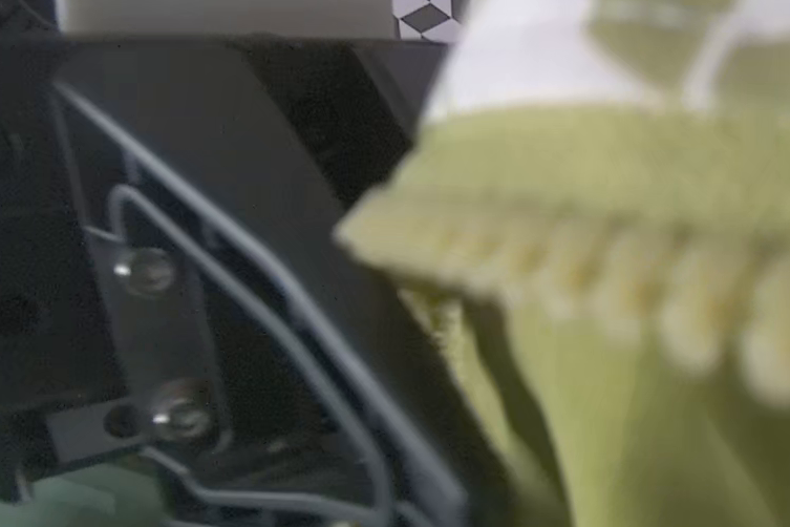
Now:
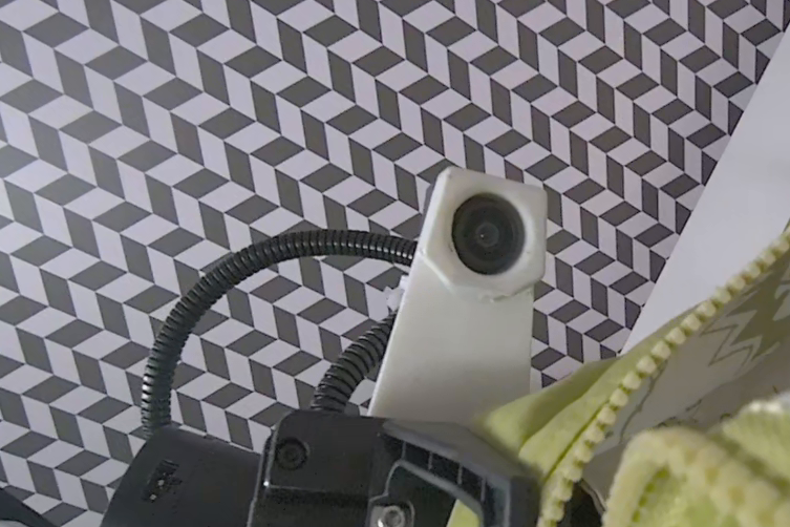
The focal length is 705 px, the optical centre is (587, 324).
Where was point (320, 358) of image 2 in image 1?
hidden
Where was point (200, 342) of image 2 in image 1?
hidden
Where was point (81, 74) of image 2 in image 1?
out of view
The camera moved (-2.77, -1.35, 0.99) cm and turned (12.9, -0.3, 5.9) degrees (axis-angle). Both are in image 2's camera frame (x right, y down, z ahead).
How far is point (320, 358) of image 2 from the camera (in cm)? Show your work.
Same point in image 1: hidden, so can't triangulate
Estimated depth ≈ 61.8 cm
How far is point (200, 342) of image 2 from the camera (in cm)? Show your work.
Same point in image 1: hidden, so can't triangulate
Estimated depth ≈ 58.8 cm
